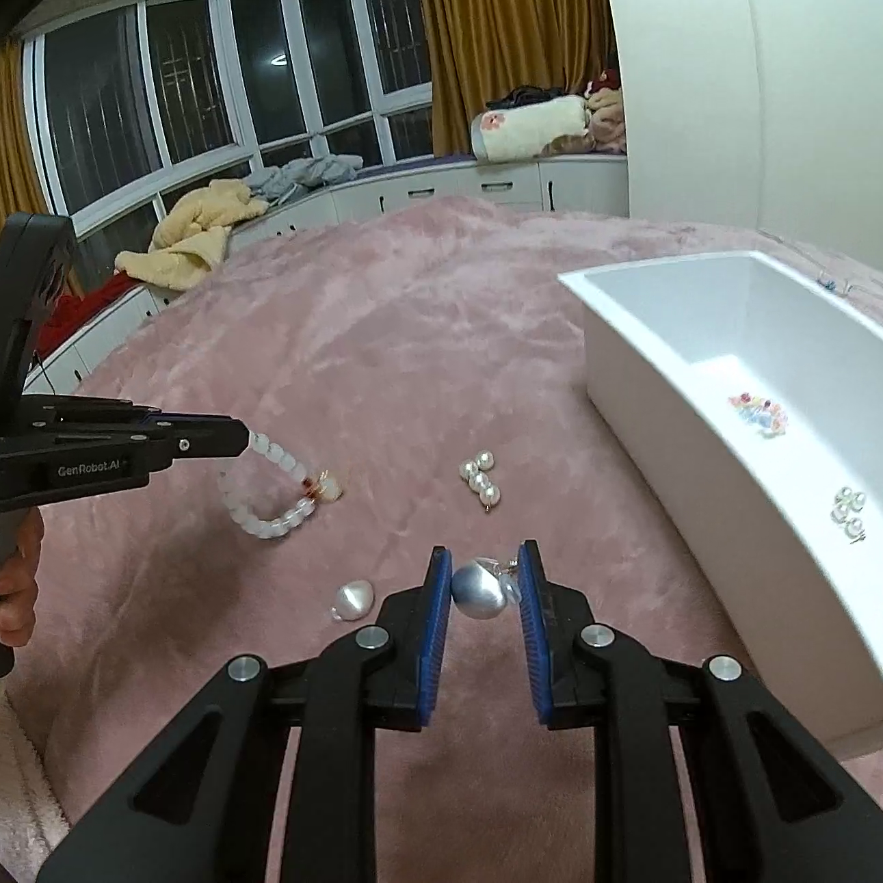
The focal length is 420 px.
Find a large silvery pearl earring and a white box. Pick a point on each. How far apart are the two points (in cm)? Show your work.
Large silvery pearl earring: at (479, 589), depth: about 11.0 cm
White box: at (725, 472), depth: about 14.5 cm
Offset in the image plane: about 9.9 cm
Depth offset = 14.5 - 11.0 = 3.5 cm
Straight-line distance = sqrt(offset in the image plane^2 + depth offset^2) = sqrt(9.9^2 + 3.5^2) = 10.5 cm
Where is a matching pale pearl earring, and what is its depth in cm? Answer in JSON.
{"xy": [356, 598], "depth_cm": 20.4}
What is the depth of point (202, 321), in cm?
59.7
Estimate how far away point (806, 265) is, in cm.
42.5
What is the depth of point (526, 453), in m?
0.27
